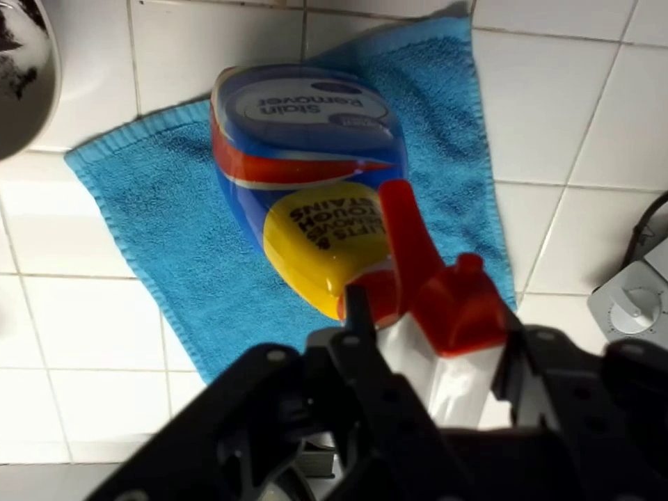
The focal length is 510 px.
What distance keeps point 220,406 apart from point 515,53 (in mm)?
342

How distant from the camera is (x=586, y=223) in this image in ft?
1.450

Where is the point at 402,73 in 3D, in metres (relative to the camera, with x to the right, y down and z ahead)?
(0.047, -0.123, 0.355)

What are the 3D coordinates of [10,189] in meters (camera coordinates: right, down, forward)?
(-0.246, -0.046, 0.385)

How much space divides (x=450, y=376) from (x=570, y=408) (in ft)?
0.156

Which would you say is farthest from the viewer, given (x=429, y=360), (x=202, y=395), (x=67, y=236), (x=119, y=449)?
(x=119, y=449)

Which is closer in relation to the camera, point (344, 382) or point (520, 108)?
point (344, 382)

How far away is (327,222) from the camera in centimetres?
20.7

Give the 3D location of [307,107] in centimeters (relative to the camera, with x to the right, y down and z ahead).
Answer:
(-1.4, -7.5, 26.7)

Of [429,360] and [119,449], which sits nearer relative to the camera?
[429,360]

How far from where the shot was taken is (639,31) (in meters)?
0.358

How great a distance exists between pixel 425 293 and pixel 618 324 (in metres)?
0.343

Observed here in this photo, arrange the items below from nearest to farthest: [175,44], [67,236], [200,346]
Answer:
[175,44] < [67,236] < [200,346]

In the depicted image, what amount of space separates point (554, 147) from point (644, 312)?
146 millimetres

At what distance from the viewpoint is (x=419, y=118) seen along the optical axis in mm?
373

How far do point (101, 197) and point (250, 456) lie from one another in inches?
13.46

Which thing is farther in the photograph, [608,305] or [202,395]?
[608,305]

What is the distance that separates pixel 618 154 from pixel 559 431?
1.267 feet

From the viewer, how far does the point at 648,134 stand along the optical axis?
40.1cm

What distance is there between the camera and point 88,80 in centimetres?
34.3

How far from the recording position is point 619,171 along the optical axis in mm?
417

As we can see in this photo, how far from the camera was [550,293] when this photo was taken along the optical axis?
0.482 metres

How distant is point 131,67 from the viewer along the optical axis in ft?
1.119
